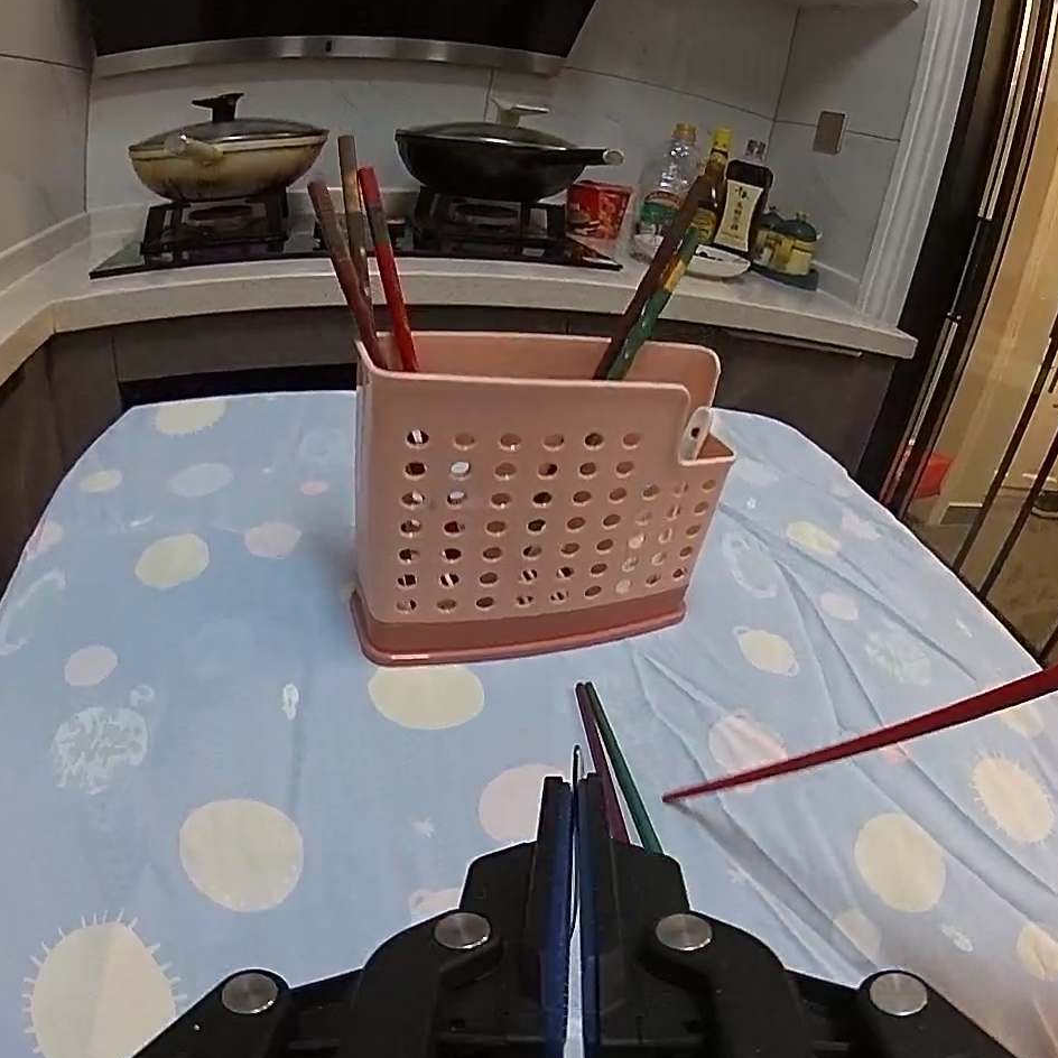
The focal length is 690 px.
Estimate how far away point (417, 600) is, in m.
0.313
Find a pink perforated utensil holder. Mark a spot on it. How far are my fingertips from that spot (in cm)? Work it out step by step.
Where the fingertips would meet: at (573, 795), depth ≈ 13.1 cm
Pink perforated utensil holder: at (531, 507), depth ≈ 29.9 cm
Ahead = object depth − fingertip depth = 29.9 − 13.1 = 16.8 cm
Right of the fingertips ≈ -1.8 cm
Down from the fingertips ≈ -8.2 cm
Total distance = √(ahead² + right² + down²) = √(16.8² + (-1.8)² + (-8.2)²) = 18.8 cm
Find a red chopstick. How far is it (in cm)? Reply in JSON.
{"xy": [370, 178], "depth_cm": 24.7}
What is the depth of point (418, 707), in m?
0.309
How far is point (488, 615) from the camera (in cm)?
33.2
